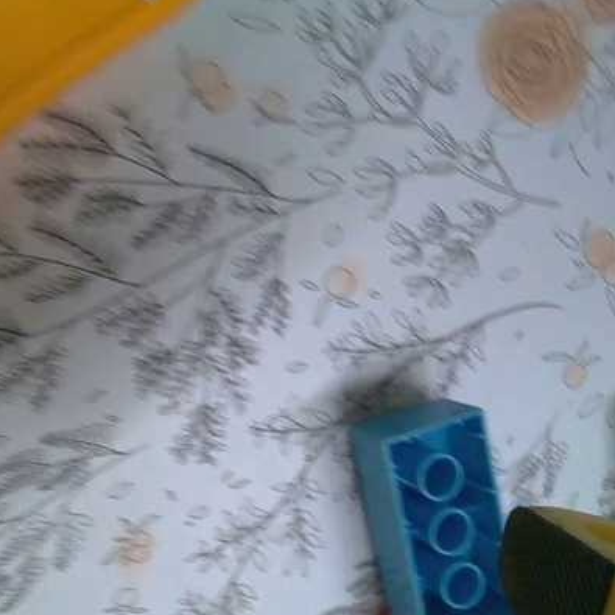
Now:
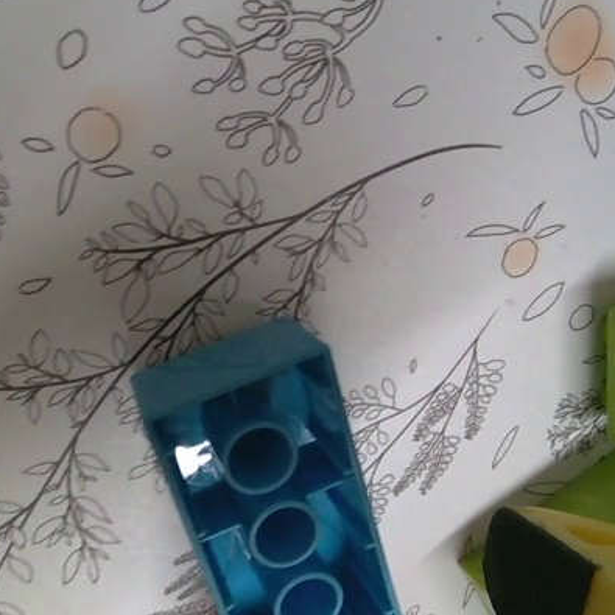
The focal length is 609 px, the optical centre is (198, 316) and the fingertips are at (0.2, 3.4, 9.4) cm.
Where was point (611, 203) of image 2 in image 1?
out of view
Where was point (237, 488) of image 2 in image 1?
[427, 495]
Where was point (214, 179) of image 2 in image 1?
[400, 313]
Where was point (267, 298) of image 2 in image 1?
[426, 387]
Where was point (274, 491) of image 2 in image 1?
[449, 501]
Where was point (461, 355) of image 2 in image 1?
[540, 437]
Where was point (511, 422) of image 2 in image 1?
[573, 488]
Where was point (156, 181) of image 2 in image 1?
[369, 311]
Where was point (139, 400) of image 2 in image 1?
[351, 444]
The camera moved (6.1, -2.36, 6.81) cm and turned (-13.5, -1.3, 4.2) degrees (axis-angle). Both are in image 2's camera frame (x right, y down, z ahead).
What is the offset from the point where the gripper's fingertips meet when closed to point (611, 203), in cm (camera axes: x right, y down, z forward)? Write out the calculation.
Match in image 1: out of view, so can't triangulate
Estimated depth ≈ 12.7 cm
Right of the camera = (x - centre x) · depth / focal length = (611 - 198) · 12.7 / 609 = 8.6 cm
Down from the camera = (y - centre y) · depth / focal length = (203 - 316) · 12.7 / 609 = -2.4 cm
From the fingertips = (right, down, depth) - fingertips = (8.6, -2.4, 12.7) - (0.2, 3.4, 9.4) = (8.4, -5.8, 3.3) cm
Would the fingertips close on that exact spot? no
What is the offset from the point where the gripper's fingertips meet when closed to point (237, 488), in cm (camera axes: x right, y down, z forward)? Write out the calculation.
Match in image 1: (427, 495)
Lens distortion: small
Corrected for the turn = (427, 495) rotated by (13.5, 1.3, -4.2) degrees = (441, 331)
Parallax in x = 441 - 237 = 204 px
Pixels from centre = 441 - 198 = 243 px
Depth = (focal length · move right - pixels from centre · move ahead) / parallax = (609 · 6.1 - 243 · 6.81) / 204 = (3714.9 - 1654.83) / 204 = 2060.07 / 204 = 10.1 cm
Right of the camera = (x - centre x) · depth / focal length = (237 - 198) · 10.1 / 609 = 0.6 cm
Down from the camera = (y - centre y) · depth / focal length = (488 - 316) · 10.1 / 609 = 2.9 cm
From the fingertips = (right, down, depth) - fingertips = (0.6, 2.9, 10.1) - (0.2, 3.4, 9.4) = (0.4, -0.5, 0.7) cm
Would the fingertips close on that exact spot? maybe
